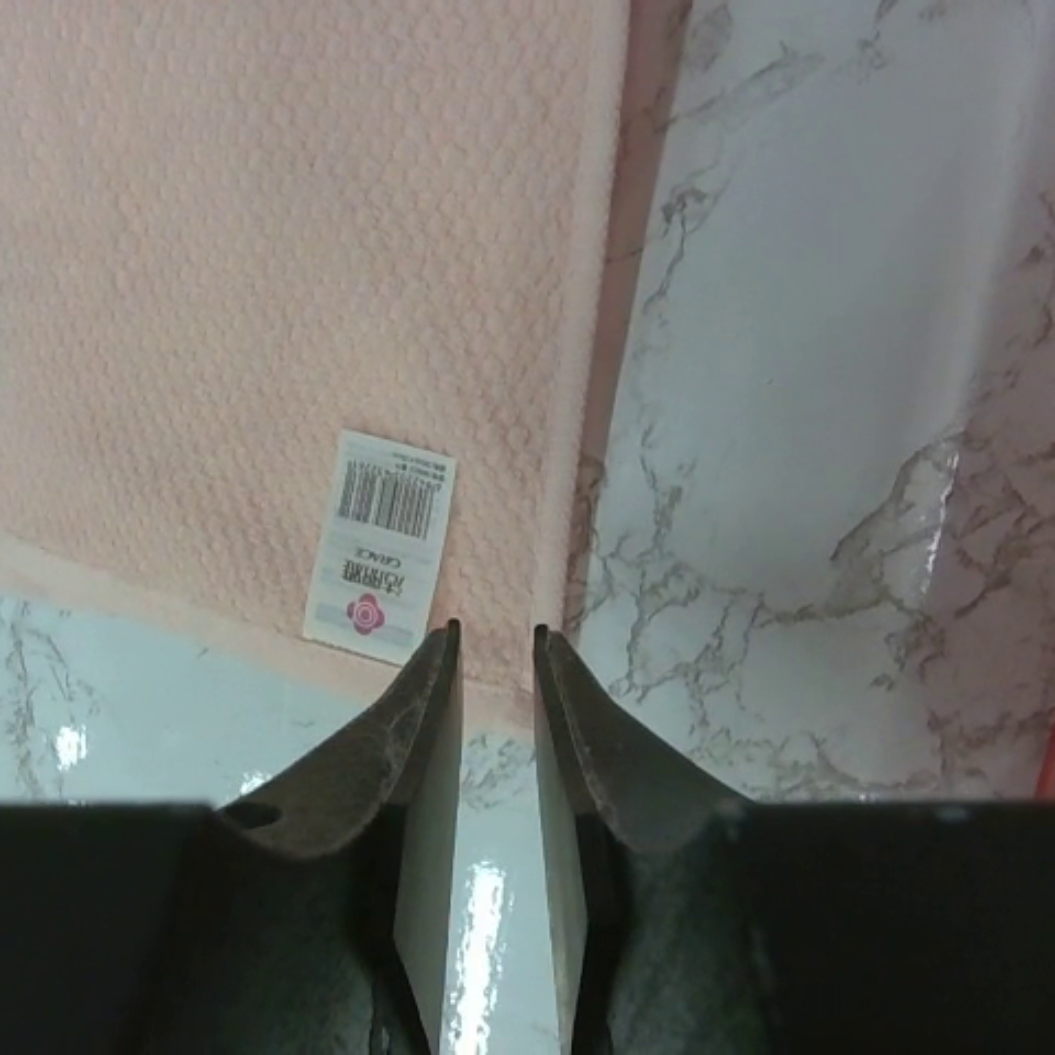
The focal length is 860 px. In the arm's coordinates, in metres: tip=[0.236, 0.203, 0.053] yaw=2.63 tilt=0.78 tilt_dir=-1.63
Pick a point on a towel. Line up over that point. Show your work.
Towel: pixel (141, 247)
Where the gripper would land: (574, 591)
Error right in the picture ≈ -0.114 m
Error up in the picture ≈ 0.080 m
Picture right, in the arm's axes = (cos(yaw), sin(yaw)) = (cos(2.63), sin(2.63)) = (-0.872, 0.490)
Picture up, in the arm's axes = (-sin(yaw), cos(yaw)) = (-0.490, -0.872)
Move = error right × picture right + error up × picture up = -0.114 × (-0.872, 0.490) + 0.080 × (-0.490, -0.872) = (0.060, -0.126) m
Target = tip + move = (0.236, 0.203) + (0.060, -0.126) = (0.296, 0.077) m
Distance to move = √(0.060² + (-0.126)²) = 0.140 m
Lined up before moving (within 0.02 m)? 0.140 ≥ 0.02, so no
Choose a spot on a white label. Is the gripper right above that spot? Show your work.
White label: pixel (390, 495)
Where the gripper would land: (574, 591)
Error right in the picture ≈ -0.045 m
Error up in the picture ≈ 0.019 m
Picture right, in the arm's axes = (cos(yaw), sin(yaw)) = (cos(2.63), sin(2.63)) = (-0.872, 0.490)
Picture up, in the arm's axes = (-sin(yaw), cos(yaw)) = (-0.490, -0.872)
Move = error right × picture right + error up × picture up = -0.045 × (-0.872, 0.490) + 0.019 × (-0.490, -0.872) = (0.030, -0.039) m
Target = tip + move = (0.236, 0.203) + (0.030, -0.039) = (0.266, 0.164) m
Distance to move = √(0.030² + (-0.039)²) = 0.049 m
Lined up (within 0.02 m)? 0.049 ≥ 0.02, so no
